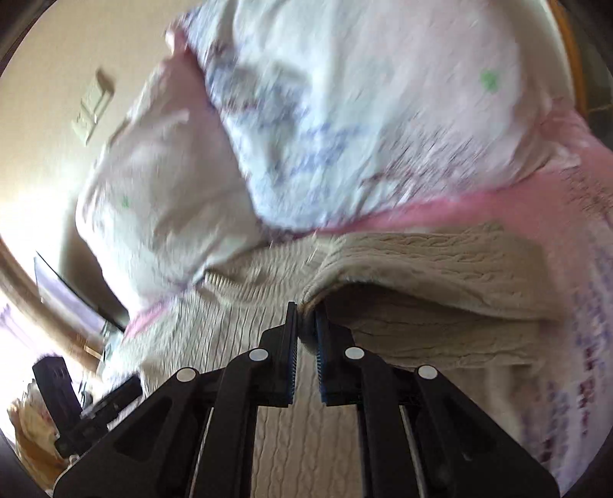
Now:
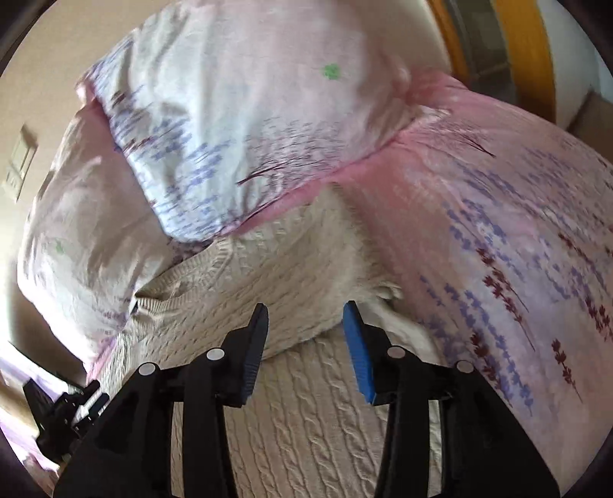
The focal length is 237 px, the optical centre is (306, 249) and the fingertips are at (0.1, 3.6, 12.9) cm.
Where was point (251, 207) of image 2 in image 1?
[365, 211]
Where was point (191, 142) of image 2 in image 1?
[309, 118]
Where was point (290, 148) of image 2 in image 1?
[431, 157]
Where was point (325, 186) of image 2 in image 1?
[457, 212]
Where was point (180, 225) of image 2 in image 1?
[275, 208]
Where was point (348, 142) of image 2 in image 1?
[491, 169]
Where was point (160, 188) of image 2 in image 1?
[260, 164]
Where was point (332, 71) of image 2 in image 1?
[492, 78]
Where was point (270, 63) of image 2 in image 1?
[422, 48]
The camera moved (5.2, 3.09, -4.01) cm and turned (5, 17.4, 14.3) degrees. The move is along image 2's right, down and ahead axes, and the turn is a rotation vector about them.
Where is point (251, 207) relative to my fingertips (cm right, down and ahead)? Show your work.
Match in image 1: (365, 211)
Lens distortion: too large to triangulate
Estimated depth ≈ 31.5 cm
Right of the camera ≈ -7.5 cm
Down from the camera ≈ -5.7 cm
From the fingertips = (right, down, depth) − fingertips = (-7.5, -5.7, 31.5) − (0.1, 3.6, 12.9) = (-7.6, -9.3, 18.6) cm
Between the fingers? no
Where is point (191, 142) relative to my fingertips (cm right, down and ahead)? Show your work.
Match in image 1: (309, 118)
Lens distortion: too large to triangulate
Estimated depth ≈ 24.7 cm
Right of the camera ≈ -14.2 cm
Down from the camera ≈ -13.3 cm
From the fingertips = (right, down, depth) − fingertips = (-14.2, -13.3, 24.7) − (0.1, 3.6, 12.9) = (-14.3, -16.9, 11.8) cm
Between the fingers? no
